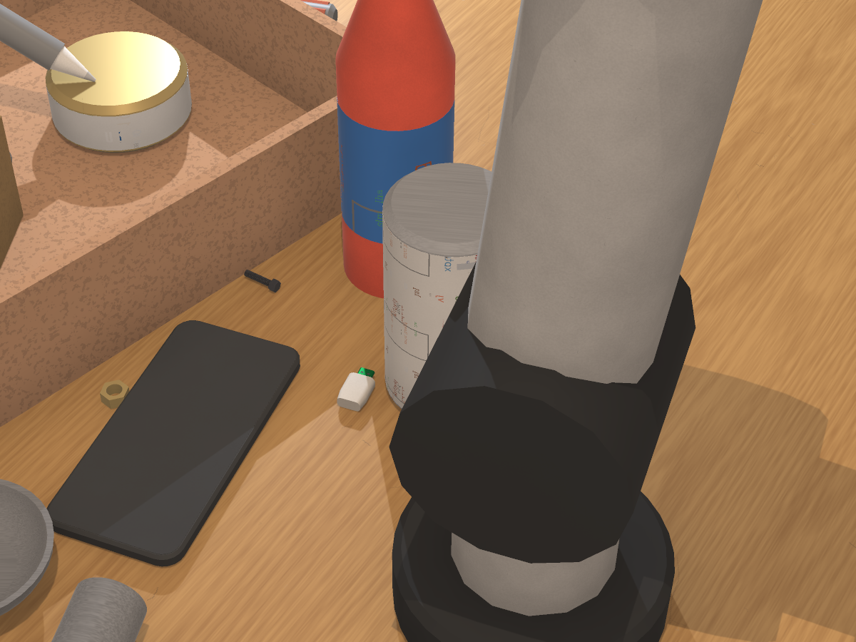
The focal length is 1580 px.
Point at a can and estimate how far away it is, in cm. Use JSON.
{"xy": [121, 93], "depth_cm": 93.5}
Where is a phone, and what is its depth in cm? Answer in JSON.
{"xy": [174, 443], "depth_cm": 77.7}
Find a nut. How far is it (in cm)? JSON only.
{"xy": [113, 389], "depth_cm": 81.0}
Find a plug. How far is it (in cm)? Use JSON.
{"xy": [357, 389], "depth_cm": 80.5}
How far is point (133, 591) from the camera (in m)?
0.690
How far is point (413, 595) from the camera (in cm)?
68.1
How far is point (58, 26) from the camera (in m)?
1.047
